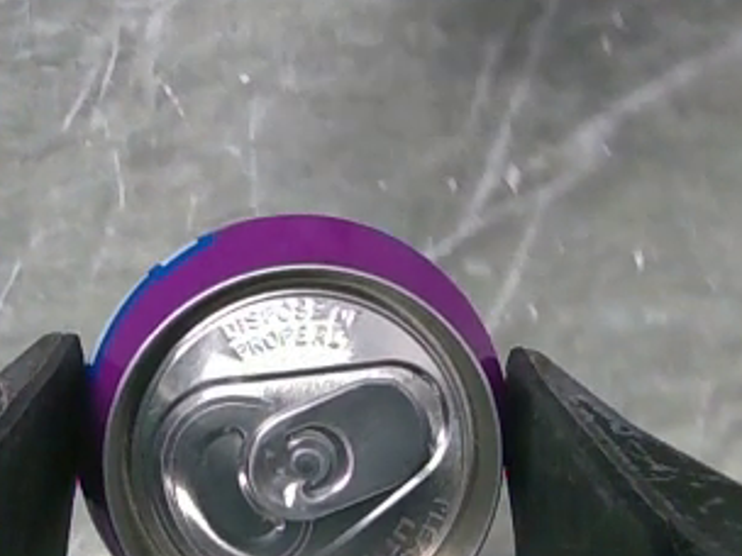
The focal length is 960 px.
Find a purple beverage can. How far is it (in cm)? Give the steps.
Position in the image: (291, 481)
Edges: (96, 436), (499, 436)
Size in pixels = 499 - 96 = 403 px
Physical size ≈ 5.4 cm
Depth = focal length · physical size / size in pixels = 960 · 5.4 / 403 = 12.9 cm
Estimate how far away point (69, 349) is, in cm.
13.5
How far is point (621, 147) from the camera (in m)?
0.31
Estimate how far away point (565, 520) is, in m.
0.11
